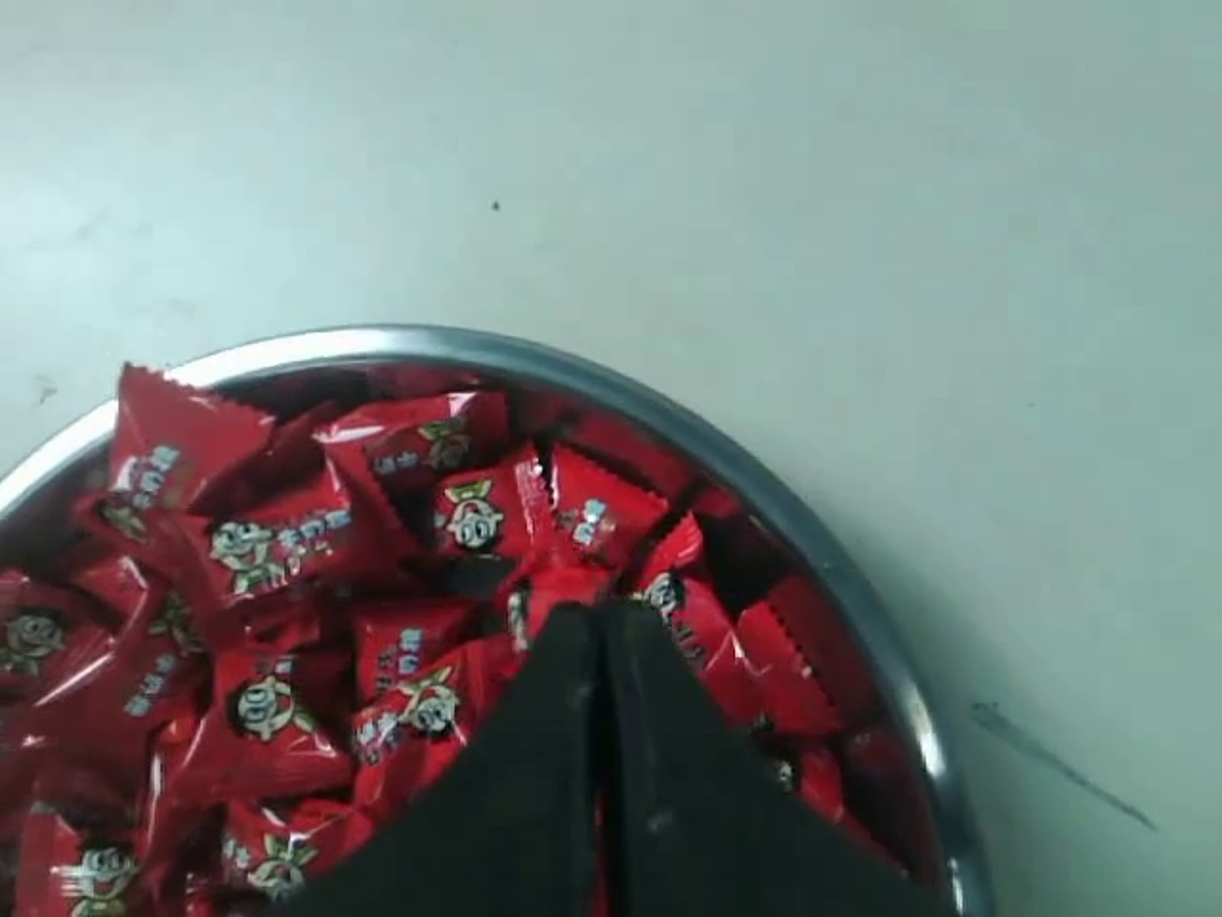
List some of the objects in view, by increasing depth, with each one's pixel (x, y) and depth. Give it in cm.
- red wrapped candy: [168, 822]; 17.8 cm
- red wrapped candy: [272, 853]; 17.9 cm
- red wrapped candy: [270, 719]; 18.2 cm
- red wrapped candy: [401, 742]; 18.5 cm
- red wrapped candy: [317, 530]; 18.7 cm
- red wrapped candy: [174, 446]; 18.8 cm
- red wrapped candy: [793, 696]; 18.9 cm
- red wrapped candy: [692, 610]; 19.2 cm
- red wrapped candy: [155, 671]; 19.5 cm
- red wrapped candy: [407, 444]; 19.7 cm
- round metal bowl: [35, 495]; 19.8 cm
- red wrapped candy: [548, 581]; 20.0 cm
- red wrapped candy: [396, 639]; 20.1 cm
- red wrapped candy: [501, 511]; 20.3 cm
- red wrapped candy: [606, 516]; 20.4 cm

